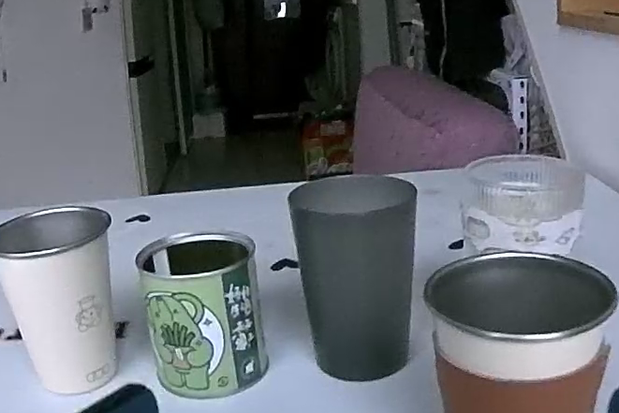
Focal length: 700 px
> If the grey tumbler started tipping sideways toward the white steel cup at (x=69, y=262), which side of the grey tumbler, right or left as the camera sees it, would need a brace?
left
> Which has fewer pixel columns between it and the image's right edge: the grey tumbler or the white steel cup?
the grey tumbler
